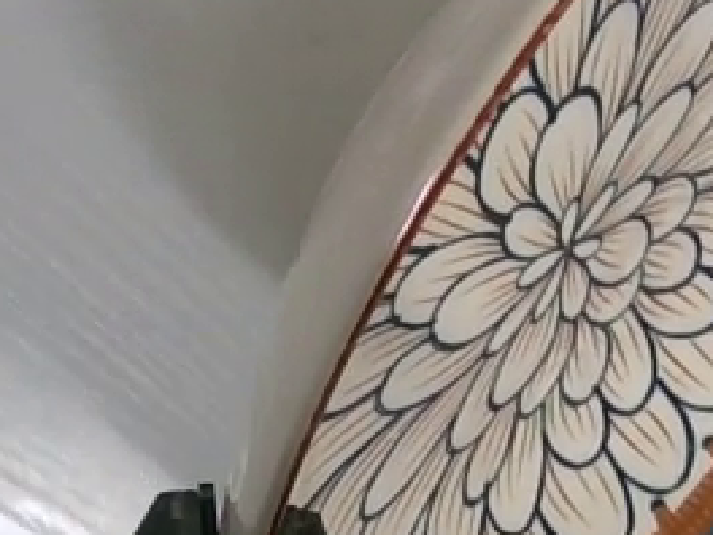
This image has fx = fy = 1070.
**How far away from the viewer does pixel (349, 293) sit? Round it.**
I'd estimate 11 cm.

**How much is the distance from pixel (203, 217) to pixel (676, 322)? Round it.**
About 10 cm.

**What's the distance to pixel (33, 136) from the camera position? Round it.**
About 20 cm.

